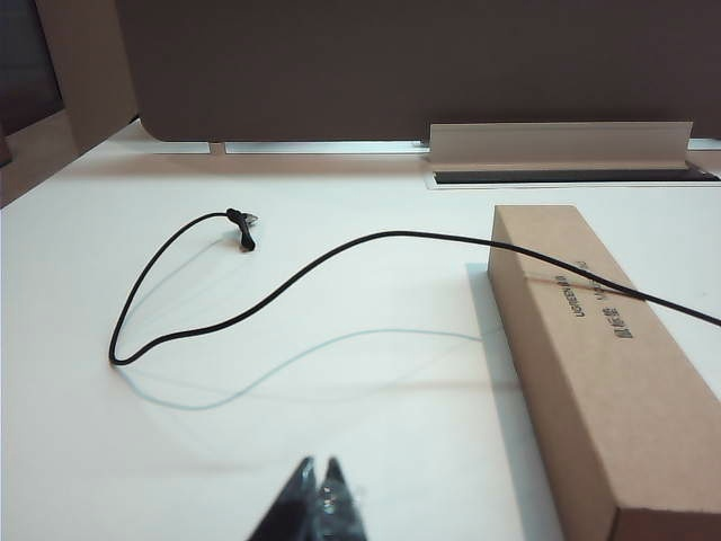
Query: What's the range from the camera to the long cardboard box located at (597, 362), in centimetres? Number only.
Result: 25.8
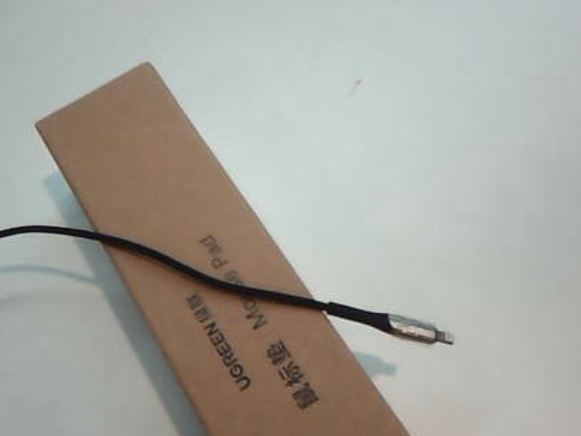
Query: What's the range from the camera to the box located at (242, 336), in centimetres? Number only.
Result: 26.5
